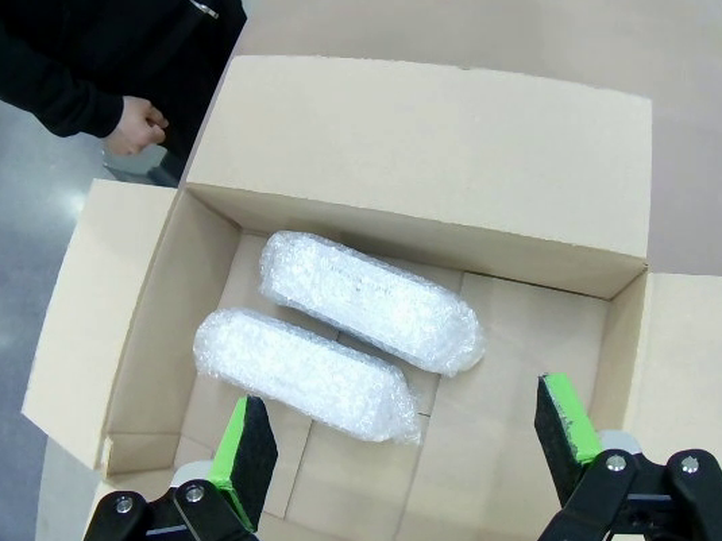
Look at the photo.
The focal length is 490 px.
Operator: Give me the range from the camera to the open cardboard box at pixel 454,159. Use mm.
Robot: The open cardboard box at pixel 454,159 sits about 316 millimeters away.
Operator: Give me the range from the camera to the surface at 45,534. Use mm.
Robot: The surface at 45,534 sits about 1401 millimeters away.
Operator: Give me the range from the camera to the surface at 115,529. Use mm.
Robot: The surface at 115,529 sits about 80 millimeters away.
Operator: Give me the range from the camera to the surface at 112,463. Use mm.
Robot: The surface at 112,463 sits about 332 millimeters away.
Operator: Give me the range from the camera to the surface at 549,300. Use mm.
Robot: The surface at 549,300 sits about 375 millimeters away.
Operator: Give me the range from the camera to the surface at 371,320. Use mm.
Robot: The surface at 371,320 sits about 327 millimeters away.
